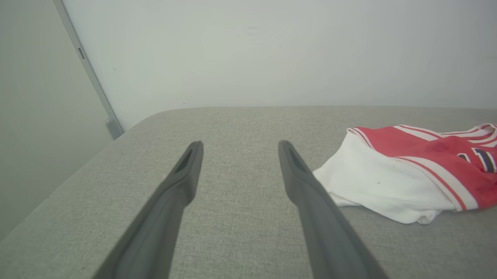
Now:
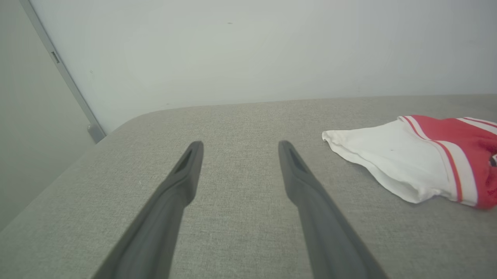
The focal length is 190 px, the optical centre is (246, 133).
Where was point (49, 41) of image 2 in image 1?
[77, 38]
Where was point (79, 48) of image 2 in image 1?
[104, 46]
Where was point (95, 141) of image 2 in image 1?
[114, 135]
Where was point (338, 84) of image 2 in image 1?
[354, 92]
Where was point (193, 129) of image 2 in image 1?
[212, 129]
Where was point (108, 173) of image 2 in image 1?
[132, 165]
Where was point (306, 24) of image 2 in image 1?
[325, 32]
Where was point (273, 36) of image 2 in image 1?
[292, 42]
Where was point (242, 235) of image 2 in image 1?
[262, 230]
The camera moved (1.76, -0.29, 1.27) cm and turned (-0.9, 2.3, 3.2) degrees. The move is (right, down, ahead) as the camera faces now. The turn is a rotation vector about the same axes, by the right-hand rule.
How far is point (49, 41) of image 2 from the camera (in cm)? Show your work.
Same point in image 1: (77, 38)
Lens distortion: too large to triangulate
Estimated depth ≈ 58.5 cm
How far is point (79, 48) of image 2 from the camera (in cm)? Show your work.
Same point in image 1: (104, 46)
Lens distortion: too large to triangulate
Estimated depth ≈ 60.2 cm
